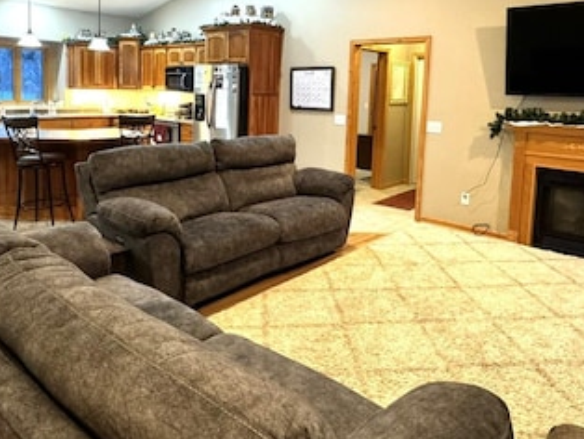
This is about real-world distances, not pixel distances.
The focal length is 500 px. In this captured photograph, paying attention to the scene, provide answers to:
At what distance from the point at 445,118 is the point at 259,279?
283 centimetres

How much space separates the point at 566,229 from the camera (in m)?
4.78

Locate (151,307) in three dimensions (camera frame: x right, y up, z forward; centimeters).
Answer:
(-58, -34, 216)

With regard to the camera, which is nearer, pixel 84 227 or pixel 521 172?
pixel 84 227

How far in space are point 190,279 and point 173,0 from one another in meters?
6.90

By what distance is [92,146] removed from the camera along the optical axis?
197 inches

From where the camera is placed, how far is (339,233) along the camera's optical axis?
13.9 ft

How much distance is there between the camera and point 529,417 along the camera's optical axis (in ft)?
8.06

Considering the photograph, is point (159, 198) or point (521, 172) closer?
point (159, 198)

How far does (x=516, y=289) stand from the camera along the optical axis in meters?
3.83

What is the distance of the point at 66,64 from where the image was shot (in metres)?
8.39

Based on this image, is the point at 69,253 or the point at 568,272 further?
the point at 568,272

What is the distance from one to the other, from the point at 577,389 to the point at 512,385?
307 millimetres

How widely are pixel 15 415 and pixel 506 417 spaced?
43.9 inches

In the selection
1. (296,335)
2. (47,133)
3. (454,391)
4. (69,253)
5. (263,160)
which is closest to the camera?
(454,391)

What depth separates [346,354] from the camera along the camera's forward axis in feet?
9.49

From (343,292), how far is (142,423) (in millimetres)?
2833

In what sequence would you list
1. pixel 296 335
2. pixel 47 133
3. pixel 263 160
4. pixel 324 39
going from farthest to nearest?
1. pixel 324 39
2. pixel 47 133
3. pixel 263 160
4. pixel 296 335

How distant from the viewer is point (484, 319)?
337 centimetres

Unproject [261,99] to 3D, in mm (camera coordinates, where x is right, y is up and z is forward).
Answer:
(-429, 1665, 6673)

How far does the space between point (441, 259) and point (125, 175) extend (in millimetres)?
2660

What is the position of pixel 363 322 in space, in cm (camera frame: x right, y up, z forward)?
(43, -59, 324)

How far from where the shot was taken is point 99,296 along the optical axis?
1.15m
